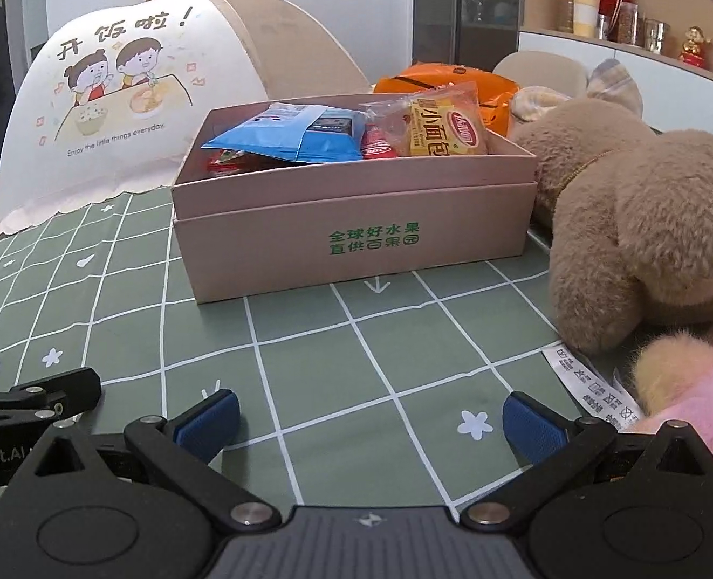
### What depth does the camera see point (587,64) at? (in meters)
~0.847 m

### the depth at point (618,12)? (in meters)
~0.819 m

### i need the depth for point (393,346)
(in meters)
~0.179 m

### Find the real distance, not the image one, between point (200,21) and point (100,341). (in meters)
~0.382 m

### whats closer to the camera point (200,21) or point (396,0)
Point (200,21)

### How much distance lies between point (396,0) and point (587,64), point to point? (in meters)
~1.211 m

